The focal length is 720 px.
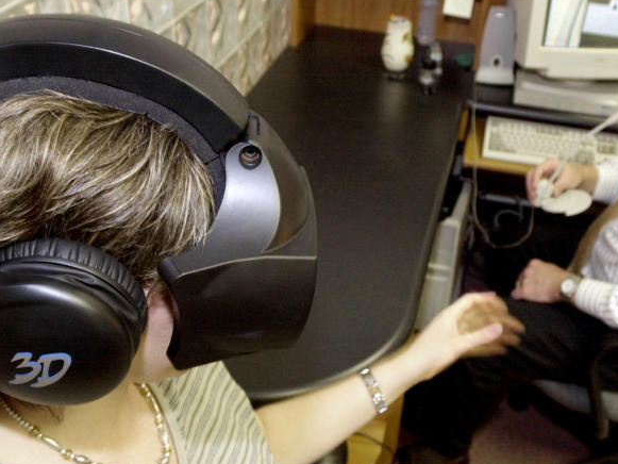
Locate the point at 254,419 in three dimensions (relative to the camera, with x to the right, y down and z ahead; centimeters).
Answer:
(-7, 24, 91)

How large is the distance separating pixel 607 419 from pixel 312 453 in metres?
0.80

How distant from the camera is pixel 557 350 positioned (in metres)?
1.54

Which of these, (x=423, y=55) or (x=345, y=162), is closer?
(x=345, y=162)

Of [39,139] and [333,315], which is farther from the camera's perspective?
[333,315]

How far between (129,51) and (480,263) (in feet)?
7.35

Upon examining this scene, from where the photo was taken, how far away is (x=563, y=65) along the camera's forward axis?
78.8 inches

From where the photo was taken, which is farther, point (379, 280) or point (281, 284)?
point (379, 280)

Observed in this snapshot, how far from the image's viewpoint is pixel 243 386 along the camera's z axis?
40.3 inches

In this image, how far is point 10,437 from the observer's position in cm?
61

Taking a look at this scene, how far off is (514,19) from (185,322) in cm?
183

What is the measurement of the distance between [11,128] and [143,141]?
0.28 ft

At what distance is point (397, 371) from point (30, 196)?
0.68m

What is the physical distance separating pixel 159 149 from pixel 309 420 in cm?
60

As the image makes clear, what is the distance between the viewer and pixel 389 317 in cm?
115

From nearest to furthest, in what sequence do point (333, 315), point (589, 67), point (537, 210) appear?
1. point (333, 315)
2. point (589, 67)
3. point (537, 210)

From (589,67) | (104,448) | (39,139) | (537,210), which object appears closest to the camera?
(39,139)

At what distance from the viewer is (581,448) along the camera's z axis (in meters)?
1.99

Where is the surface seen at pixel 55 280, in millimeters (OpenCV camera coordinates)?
(-165, 32, 477)

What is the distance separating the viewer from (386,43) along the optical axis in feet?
6.92

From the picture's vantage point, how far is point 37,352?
50 cm

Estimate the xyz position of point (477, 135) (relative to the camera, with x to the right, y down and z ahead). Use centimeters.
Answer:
(48, -27, 203)

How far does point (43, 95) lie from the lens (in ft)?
1.65
